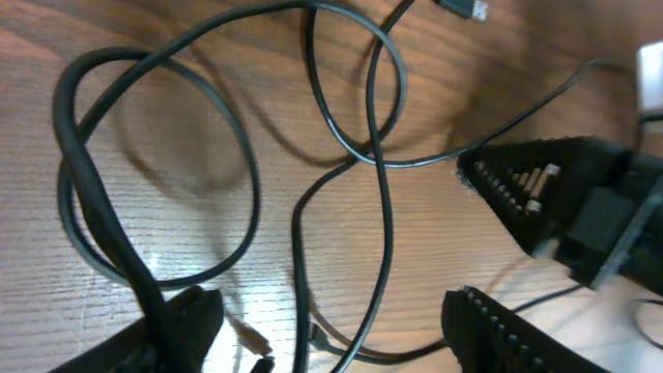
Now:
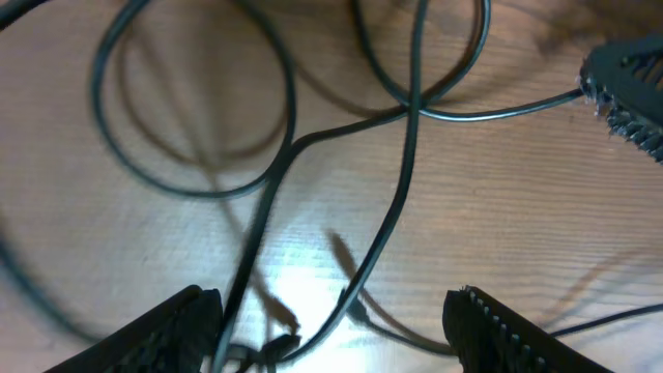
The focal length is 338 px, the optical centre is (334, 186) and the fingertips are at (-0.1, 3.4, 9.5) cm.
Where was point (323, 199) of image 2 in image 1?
[283, 241]
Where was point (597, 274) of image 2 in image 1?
[500, 278]
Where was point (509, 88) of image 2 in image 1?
[428, 140]
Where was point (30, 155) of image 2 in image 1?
out of view
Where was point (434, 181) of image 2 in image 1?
[375, 218]
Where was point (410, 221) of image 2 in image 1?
[357, 252]
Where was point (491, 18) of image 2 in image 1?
[409, 87]
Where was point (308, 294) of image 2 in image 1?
[274, 325]
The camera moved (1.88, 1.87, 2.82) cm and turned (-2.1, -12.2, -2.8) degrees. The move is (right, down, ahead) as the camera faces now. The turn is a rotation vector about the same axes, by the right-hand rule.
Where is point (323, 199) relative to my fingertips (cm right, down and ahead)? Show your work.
In image 1: (283, 241)
Lens distortion: small
With the camera's turn undone = (283, 241) rotated by (2.1, 12.2, 2.8) degrees = (353, 227)
Parallax in x = 353 − 323 = 30 px
Pixels from centre = 353 − 334 = 19 px
Depth = (focal length × move right − pixels from centre × move ahead) / parallax = (338 × 1.88 − 19 × 2.82) / 30 = (635.44 − 53.58) / 30 = 581.86 / 30 = 19.4 cm
Right of the camera = (x − centre x) × depth / focal length = (323 − 334) × 19.4 / 338 = -0.6 cm
Down from the camera = (y − centre y) × depth / focal length = (199 − 186) × 19.4 / 338 = 0.7 cm
From the fingertips = (right, down, depth) − fingertips = (-0.6, 0.7, 19.4) − (-0.1, 3.4, 9.5) = (-0.5, -2.7, 9.9) cm
Between the fingers? no
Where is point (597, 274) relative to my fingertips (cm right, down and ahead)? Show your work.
In image 1: (500, 278)
Lens distortion: small
With the camera's turn undone = (500, 278) rotated by (2.1, 12.2, 2.8) degrees = (594, 288)
Parallax in y = 288 − 274 = 14 px
Pixels from centre = 288 − 186 = 102 px
Depth = (focal length × move down − pixels from centre × move ahead) / parallax = (338 × 1.87 − 102 × 2.82) / 14 = (632.06 − 287.64) / 14 = 344.42 / 14 = 24.6 cm
Right of the camera ≈ 19.4 cm
Down from the camera ≈ 6.4 cm
From the fingertips = (right, down, depth) − fingertips = (19.4, 6.4, 24.6) − (-0.1, 3.4, 9.5) = (19.5, 3.0, 15.1) cm
Between the fingers? no
